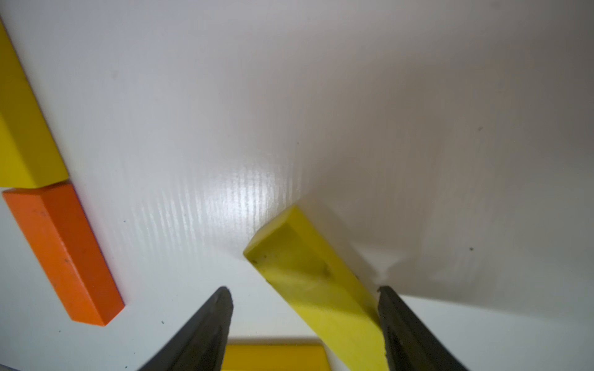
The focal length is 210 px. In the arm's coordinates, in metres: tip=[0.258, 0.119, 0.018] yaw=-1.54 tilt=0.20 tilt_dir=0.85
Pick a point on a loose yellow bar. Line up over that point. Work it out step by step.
Loose yellow bar: at (308, 276)
Where the gripper would land: (303, 299)
Gap right in the image ≈ 0.002 m
Gap up in the image ≈ 0.013 m
Image right, in the arm's axes = (cos(yaw), sin(yaw)) = (cos(-1.54), sin(-1.54)) = (0.031, -1.000)
Image up, in the arm's axes = (-sin(yaw), cos(yaw)) = (1.000, 0.031)
Move = gap right × image right + gap up × image up = 0.002 × (0.031, -1.000) + 0.013 × (1.000, 0.031) = (0.013, -0.002) m
New position = tip + move = (0.258, 0.119) + (0.013, -0.002) = (0.271, 0.117) m
Distance to move = √(0.013² + (-0.002)²) = 0.013 m
Already lined up (within 0.02 m)? 0.013 < 0.02, so yes
